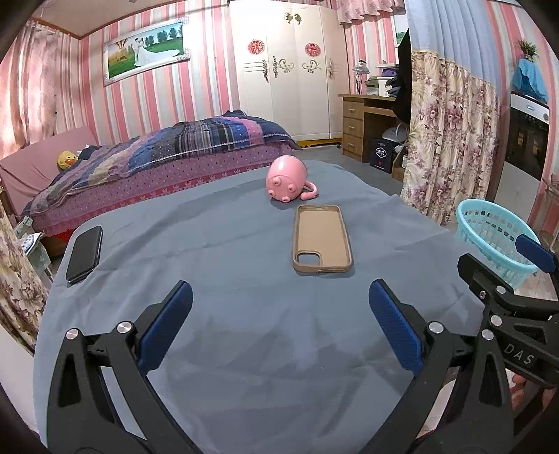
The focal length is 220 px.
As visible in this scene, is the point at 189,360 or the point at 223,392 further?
the point at 189,360

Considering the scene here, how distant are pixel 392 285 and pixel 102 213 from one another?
58.91 inches

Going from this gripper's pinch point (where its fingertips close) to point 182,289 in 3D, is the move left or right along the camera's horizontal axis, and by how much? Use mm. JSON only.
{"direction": "left", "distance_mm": 50}

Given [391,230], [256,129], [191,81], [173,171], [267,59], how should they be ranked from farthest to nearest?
[191,81] → [267,59] → [256,129] → [173,171] → [391,230]

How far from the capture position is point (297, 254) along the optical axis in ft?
0.931

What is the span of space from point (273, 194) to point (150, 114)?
9.997 feet

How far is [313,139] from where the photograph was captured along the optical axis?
2768mm

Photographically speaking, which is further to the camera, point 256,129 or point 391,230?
point 256,129

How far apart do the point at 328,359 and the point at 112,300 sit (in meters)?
0.282

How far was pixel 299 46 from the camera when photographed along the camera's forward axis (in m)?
2.060

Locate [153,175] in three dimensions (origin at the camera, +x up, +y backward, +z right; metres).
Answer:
(0.272, -1.083, -0.727)

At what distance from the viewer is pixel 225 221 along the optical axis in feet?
1.216

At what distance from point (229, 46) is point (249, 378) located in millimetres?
3333

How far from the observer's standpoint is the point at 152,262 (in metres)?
0.286

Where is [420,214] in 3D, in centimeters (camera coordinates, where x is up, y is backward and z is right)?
(1.4, -34.5, 26.7)

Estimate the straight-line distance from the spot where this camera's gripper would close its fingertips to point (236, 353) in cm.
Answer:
10.6

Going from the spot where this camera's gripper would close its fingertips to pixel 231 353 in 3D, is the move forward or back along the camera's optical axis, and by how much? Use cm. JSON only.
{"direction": "forward", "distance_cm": 4.3}

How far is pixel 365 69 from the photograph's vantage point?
1791mm

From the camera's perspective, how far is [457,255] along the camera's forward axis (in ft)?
0.795

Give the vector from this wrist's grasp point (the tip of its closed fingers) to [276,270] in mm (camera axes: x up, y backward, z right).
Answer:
(-25, -136, -4)

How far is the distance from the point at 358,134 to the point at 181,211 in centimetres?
217.5

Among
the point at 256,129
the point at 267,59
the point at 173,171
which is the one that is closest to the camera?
the point at 173,171

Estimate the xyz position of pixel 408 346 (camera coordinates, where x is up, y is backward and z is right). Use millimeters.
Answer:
(-48, -62, 50)

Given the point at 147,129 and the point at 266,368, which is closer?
the point at 266,368

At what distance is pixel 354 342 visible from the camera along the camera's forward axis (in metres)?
0.173

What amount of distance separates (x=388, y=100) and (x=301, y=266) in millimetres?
1895

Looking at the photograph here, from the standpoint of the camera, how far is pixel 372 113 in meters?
1.853
